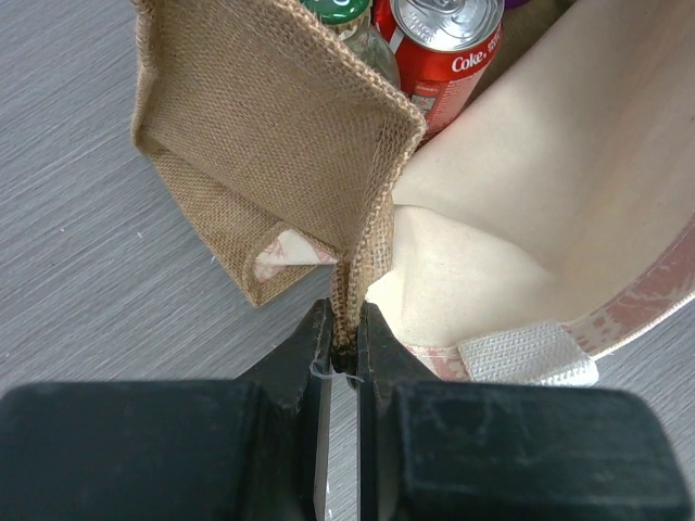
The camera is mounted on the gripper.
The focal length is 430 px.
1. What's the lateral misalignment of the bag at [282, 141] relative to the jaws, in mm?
20 mm left
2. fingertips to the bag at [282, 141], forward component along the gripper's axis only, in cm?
4.1 cm
